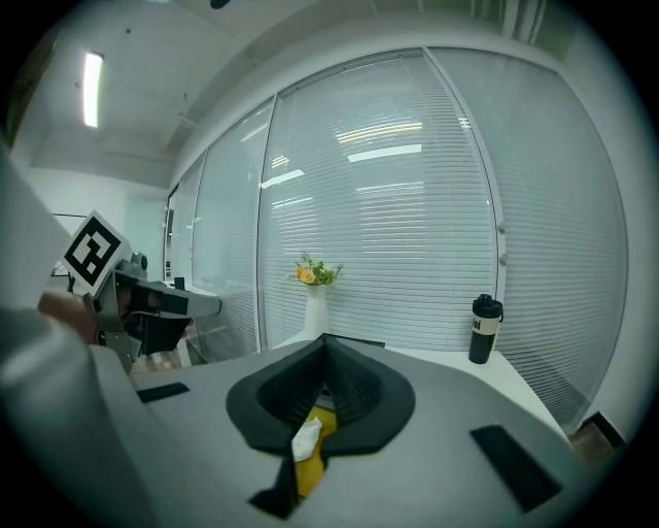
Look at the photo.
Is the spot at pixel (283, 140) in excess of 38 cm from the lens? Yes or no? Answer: Yes
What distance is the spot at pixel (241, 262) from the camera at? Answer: 89.7 cm
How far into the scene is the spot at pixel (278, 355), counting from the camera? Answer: 8.2 cm
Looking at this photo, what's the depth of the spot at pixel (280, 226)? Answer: 76.6 cm
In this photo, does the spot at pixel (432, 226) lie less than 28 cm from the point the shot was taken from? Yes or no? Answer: No
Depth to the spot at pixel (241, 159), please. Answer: 95.6 cm
